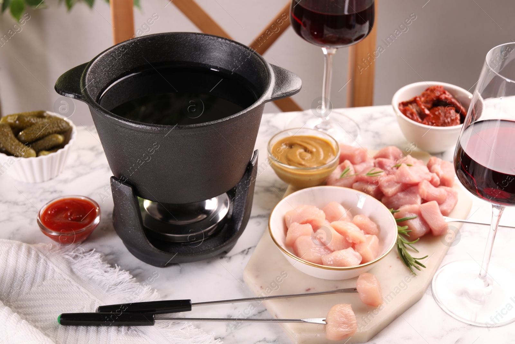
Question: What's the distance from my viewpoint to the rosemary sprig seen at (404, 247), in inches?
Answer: 26.3 in

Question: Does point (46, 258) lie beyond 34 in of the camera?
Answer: No

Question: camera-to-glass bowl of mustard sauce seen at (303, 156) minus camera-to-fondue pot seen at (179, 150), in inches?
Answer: 7.0 in

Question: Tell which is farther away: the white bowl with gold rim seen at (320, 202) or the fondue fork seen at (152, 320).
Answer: The white bowl with gold rim

